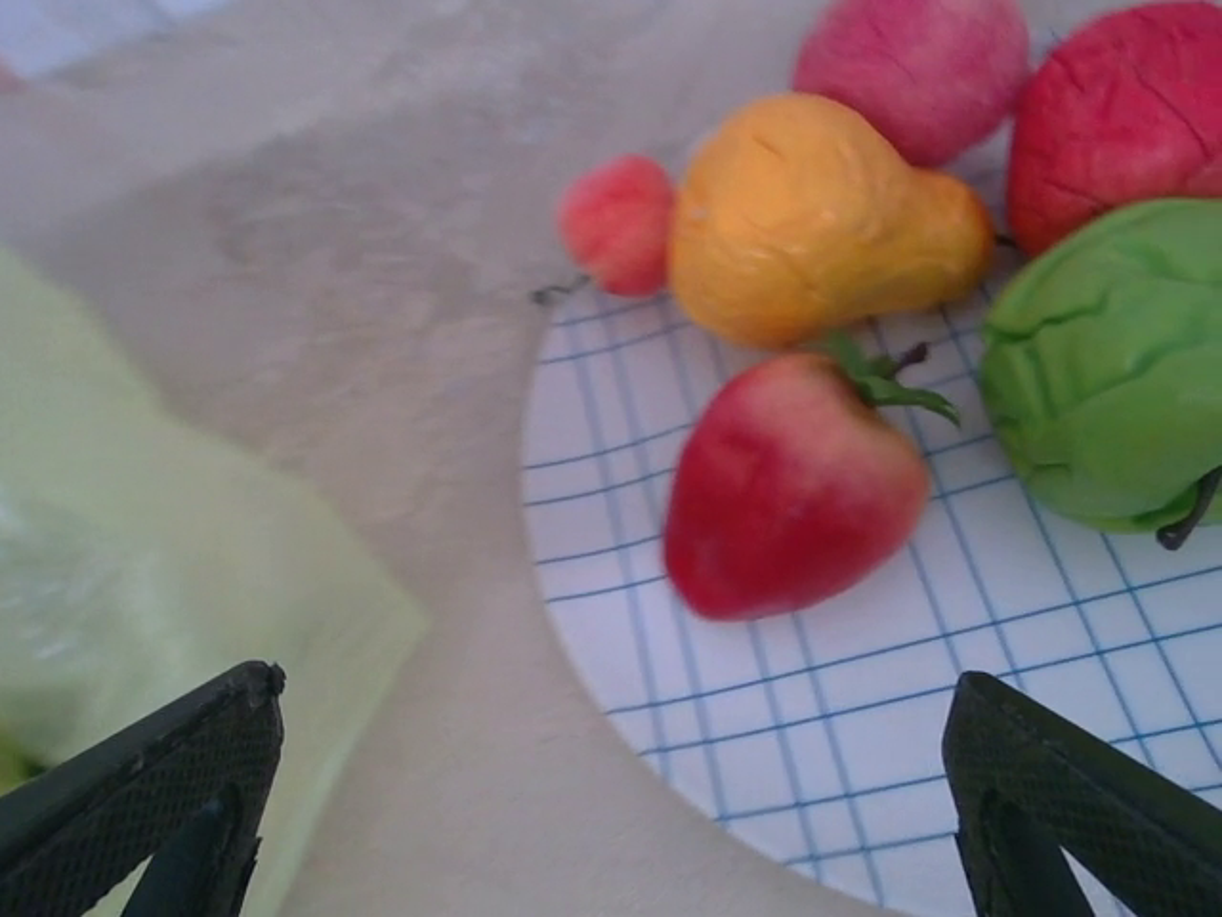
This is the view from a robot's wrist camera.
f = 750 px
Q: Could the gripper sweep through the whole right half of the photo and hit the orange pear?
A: yes
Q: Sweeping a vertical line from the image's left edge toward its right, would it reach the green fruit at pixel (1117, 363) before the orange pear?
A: no
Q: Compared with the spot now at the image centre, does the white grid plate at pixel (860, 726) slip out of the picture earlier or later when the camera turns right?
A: later
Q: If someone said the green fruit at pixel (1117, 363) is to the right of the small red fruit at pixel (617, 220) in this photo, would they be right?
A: yes
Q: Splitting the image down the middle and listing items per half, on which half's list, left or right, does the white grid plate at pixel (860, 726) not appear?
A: left
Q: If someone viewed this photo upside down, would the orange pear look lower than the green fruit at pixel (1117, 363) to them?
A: yes
